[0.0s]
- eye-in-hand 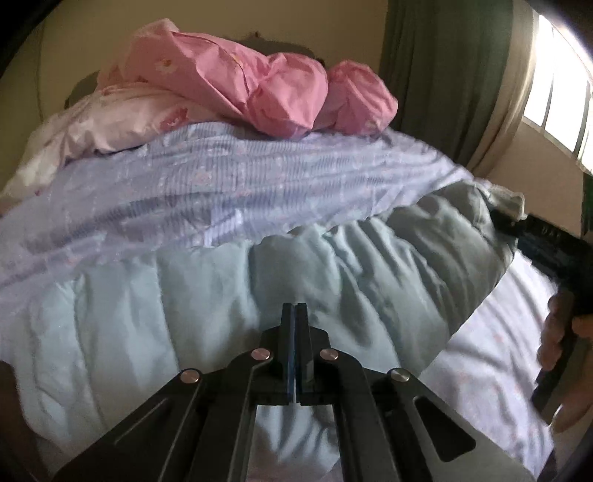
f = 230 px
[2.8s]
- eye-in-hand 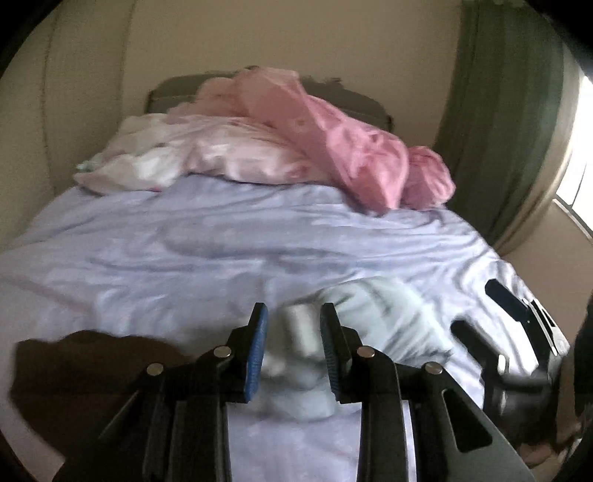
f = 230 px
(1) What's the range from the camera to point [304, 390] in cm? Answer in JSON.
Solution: {"answer_cm": 22.4}
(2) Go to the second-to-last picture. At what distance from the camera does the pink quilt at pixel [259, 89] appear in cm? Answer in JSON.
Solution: {"answer_cm": 39.9}
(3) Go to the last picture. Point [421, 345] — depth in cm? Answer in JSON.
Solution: {"answer_cm": 22.1}
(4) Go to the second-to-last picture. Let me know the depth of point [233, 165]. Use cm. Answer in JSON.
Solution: {"answer_cm": 27.8}
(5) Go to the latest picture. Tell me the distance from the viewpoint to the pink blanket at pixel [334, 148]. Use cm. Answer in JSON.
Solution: {"answer_cm": 53.8}
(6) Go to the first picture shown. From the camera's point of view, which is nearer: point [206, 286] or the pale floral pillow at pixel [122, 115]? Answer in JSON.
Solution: {"answer": "point [206, 286]"}
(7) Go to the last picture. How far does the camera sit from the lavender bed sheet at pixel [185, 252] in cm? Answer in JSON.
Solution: {"answer_cm": 38.2}
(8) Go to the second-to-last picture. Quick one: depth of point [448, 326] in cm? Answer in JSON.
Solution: {"answer_cm": 12.7}
